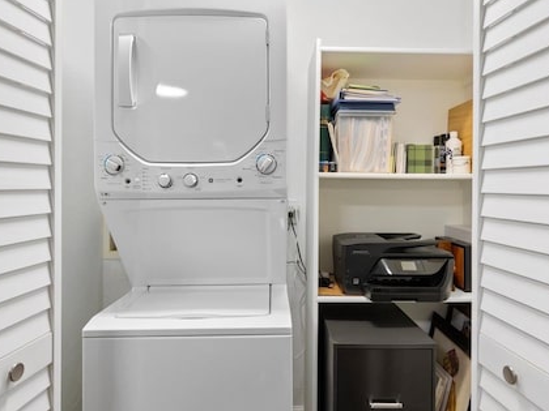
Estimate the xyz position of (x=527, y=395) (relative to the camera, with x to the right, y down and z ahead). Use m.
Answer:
(0.49, 0.37, 0.84)

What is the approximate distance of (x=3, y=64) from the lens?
85 cm

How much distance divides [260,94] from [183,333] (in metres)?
0.82

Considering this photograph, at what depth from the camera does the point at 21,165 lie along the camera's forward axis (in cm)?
93

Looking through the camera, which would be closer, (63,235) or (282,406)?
(282,406)

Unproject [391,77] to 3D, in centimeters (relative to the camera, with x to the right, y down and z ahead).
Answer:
(60, -66, 215)

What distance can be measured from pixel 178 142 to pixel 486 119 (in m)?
0.97

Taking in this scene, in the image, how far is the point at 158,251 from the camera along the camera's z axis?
1598mm

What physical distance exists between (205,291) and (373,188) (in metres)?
1.05

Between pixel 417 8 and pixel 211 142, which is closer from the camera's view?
pixel 211 142

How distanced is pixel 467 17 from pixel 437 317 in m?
1.59

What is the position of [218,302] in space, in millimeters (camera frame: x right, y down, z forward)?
(-198, 342, 1541)

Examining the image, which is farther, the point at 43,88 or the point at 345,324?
the point at 345,324

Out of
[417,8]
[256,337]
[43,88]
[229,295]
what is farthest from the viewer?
[417,8]

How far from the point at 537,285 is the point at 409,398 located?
102 cm

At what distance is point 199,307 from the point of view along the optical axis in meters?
1.49

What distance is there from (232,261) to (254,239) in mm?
131

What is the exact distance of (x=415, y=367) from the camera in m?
1.64

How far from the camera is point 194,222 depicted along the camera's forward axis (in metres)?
1.55

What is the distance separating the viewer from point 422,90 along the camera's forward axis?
7.16 ft

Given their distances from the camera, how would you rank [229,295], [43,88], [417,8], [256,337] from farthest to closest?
[417,8] > [229,295] > [256,337] > [43,88]

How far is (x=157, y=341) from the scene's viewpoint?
4.30 feet

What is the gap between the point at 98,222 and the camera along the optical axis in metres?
2.18
